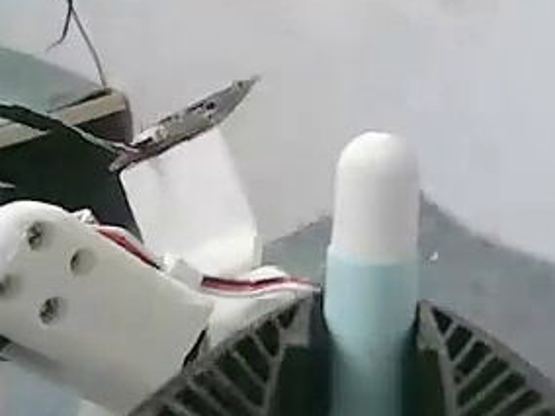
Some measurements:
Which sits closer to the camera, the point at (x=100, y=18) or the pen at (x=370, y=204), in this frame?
The pen at (x=370, y=204).
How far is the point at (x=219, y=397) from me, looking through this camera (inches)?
Roughly 4 in.
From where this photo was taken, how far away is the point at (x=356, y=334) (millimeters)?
Roughly 126 mm.
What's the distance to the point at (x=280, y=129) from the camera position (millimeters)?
Roughly 927 mm.
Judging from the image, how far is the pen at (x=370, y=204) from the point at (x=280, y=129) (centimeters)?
Roughly 81 cm.
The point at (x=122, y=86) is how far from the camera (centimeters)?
Roughly 124 cm.
